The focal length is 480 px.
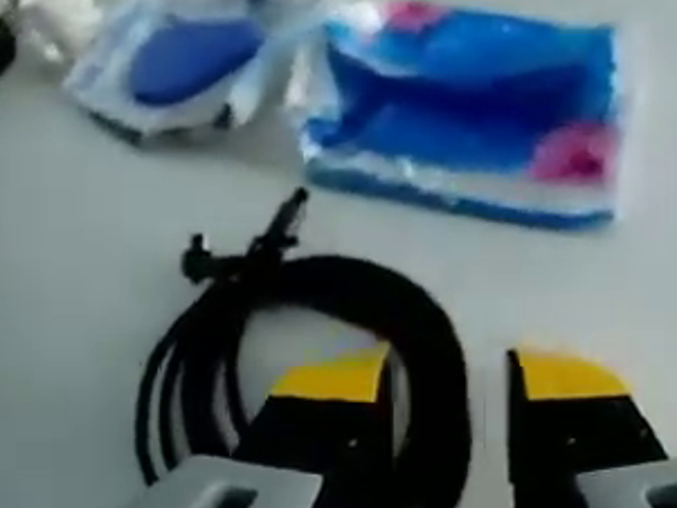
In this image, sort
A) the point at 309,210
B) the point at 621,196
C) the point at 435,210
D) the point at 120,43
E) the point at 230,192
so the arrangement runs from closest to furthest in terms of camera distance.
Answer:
the point at 621,196 < the point at 435,210 < the point at 309,210 < the point at 230,192 < the point at 120,43

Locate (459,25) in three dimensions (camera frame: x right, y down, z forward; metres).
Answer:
(0.056, -0.107, 0.201)

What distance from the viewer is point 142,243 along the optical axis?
0.22m

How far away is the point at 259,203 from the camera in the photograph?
0.663ft

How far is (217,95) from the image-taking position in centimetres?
23.9

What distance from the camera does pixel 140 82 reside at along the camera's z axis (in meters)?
0.27

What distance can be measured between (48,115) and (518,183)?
1.203 ft

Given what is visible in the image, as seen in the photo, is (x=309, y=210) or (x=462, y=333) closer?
(x=462, y=333)

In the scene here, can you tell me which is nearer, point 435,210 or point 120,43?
point 435,210

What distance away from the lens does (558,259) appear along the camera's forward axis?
14.4cm

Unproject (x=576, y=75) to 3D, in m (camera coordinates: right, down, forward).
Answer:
(0.086, -0.063, 0.148)

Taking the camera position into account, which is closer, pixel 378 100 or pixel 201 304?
pixel 201 304

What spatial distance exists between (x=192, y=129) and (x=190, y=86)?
31 millimetres

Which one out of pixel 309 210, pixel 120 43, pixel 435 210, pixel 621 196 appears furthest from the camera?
pixel 120 43

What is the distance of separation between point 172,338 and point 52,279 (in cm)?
11.1

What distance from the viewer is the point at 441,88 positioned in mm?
179

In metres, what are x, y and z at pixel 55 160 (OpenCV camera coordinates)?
(-0.204, -0.051, 0.292)

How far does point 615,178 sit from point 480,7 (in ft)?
0.42

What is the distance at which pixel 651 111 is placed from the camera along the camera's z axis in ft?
0.50

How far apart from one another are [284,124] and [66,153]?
0.18 m

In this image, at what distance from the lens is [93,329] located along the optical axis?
203 mm

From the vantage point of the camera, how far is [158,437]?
0.16 metres

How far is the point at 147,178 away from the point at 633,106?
236 mm
